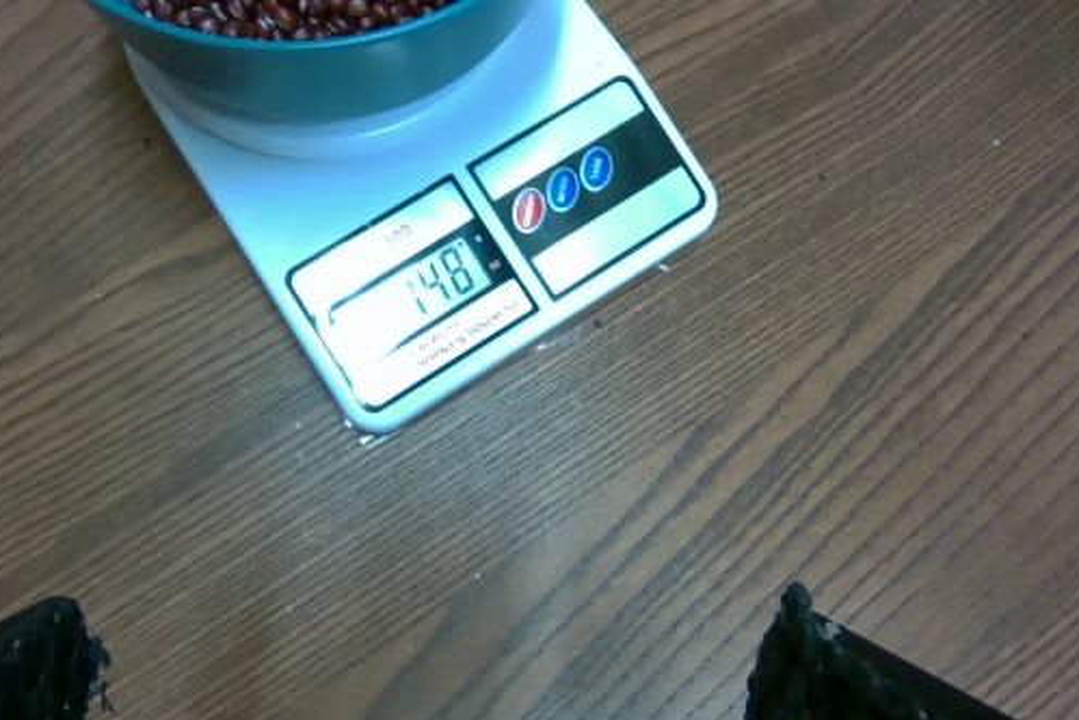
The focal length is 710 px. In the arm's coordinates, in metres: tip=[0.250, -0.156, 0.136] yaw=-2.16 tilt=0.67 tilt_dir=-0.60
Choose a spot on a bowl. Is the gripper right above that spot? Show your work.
Bowl: pixel (351, 76)
Spot straight below the gripper: (429, 582)
Error right in the picture ≈ -0.022 m
Error up in the picture ≈ 0.127 m
Picture right, in the arm's axes = (cos(yaw), sin(yaw)) = (cos(-2.16), sin(-2.16)) = (-0.556, -0.831)
Picture up, in the arm's axes = (-sin(yaw), cos(yaw)) = (0.831, -0.556)
Move = error right × picture right + error up × picture up = -0.022 × (-0.556, -0.831) + 0.127 × (0.831, -0.556) = (0.118, -0.052) m
Target = tip + move = (0.250, -0.156) + (0.118, -0.052) = (0.368, -0.208) m
Length of the move = √(0.118² + (-0.052)²) = 0.129 m
Lined up (within 0.02 m)? 0.129 ≥ 0.02, so no
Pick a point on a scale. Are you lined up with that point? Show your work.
Scale: pixel (442, 219)
Spot straight below the gripper: (429, 582)
Error right in the picture ≈ 0.002 m
Error up in the picture ≈ 0.120 m
Picture right, in the arm's axes = (cos(yaw), sin(yaw)) = (cos(-2.16), sin(-2.16)) = (-0.556, -0.831)
Picture up, in the arm's axes = (-sin(yaw), cos(yaw)) = (0.831, -0.556)
Move = error right × picture right + error up × picture up = 0.002 × (-0.556, -0.831) + 0.120 × (0.831, -0.556) = (0.099, -0.068) m
Target = tip + move = (0.250, -0.156) + (0.099, -0.068) = (0.349, -0.224) m
Length of the move = √(0.099² + (-0.068)²) = 0.120 m
Lined up (within 0.02 m)? 0.120 ≥ 0.02, so no
